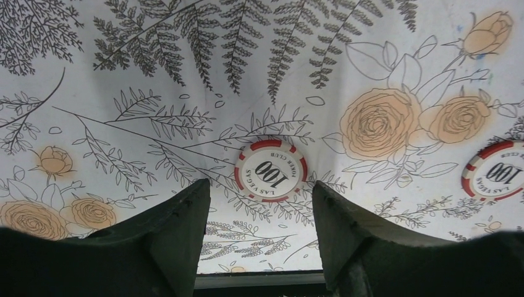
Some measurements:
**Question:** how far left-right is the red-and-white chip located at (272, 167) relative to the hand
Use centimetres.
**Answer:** 0.7cm to the right

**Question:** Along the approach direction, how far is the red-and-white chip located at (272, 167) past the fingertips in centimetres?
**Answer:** 0.6cm

